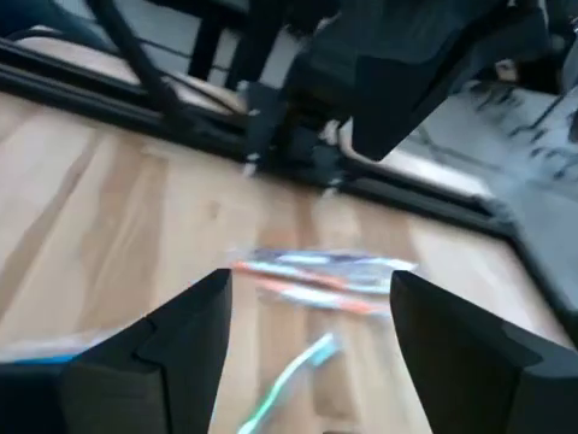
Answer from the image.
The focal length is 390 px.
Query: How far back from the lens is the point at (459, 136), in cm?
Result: The distance between the lens and the point at (459, 136) is 362.9 cm.
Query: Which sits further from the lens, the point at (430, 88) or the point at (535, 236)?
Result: From the camera's viewpoint, the farther of the point at (535, 236) and the point at (430, 88) is the point at (535, 236).
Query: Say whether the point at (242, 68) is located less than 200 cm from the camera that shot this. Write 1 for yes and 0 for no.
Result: 1
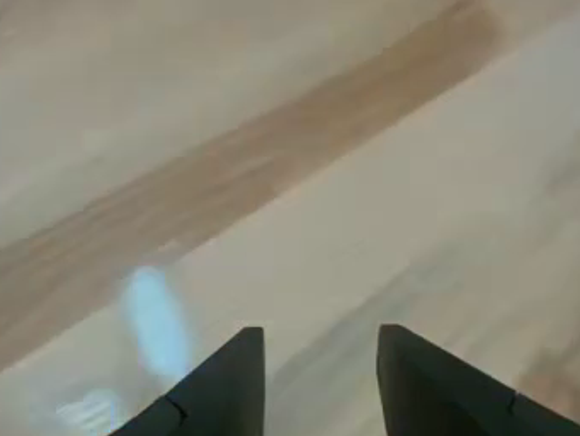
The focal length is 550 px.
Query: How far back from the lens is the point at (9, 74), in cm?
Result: The distance between the lens and the point at (9, 74) is 17.5 cm.
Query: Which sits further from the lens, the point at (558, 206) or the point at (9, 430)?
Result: From the camera's viewpoint, the farther of the point at (9, 430) and the point at (558, 206) is the point at (558, 206).
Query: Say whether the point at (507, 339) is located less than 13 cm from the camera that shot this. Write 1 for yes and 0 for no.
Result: 0
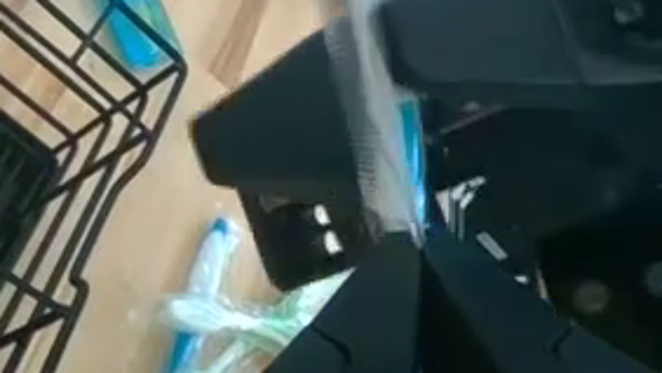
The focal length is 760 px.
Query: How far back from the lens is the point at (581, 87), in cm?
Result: The distance between the lens and the point at (581, 87) is 12.0 cm.
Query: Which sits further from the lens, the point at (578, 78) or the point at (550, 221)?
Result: From the camera's viewpoint, the farther of the point at (550, 221) and the point at (578, 78) is the point at (550, 221).
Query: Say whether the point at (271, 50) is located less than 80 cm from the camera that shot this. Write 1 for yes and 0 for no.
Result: 1
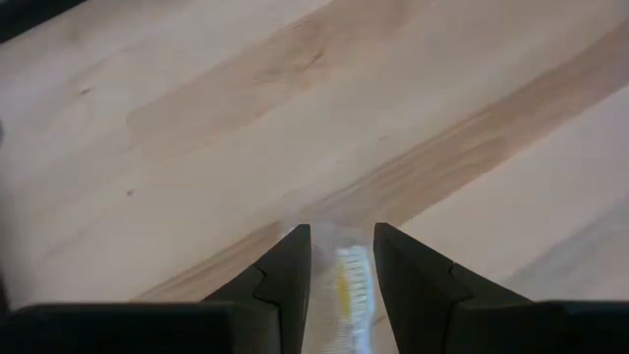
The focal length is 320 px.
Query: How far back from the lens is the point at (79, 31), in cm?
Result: The distance between the lens and the point at (79, 31) is 19.6 cm.
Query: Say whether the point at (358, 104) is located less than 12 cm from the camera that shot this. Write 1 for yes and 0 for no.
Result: 0
